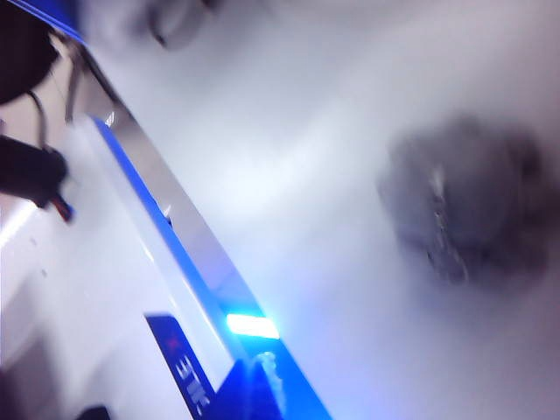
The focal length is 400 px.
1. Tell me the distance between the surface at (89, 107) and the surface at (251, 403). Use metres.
0.499
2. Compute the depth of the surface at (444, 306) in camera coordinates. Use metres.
0.224
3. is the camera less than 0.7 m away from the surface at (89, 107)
Yes.
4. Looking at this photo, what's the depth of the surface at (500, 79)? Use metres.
0.227
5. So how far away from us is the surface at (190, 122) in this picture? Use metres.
0.375
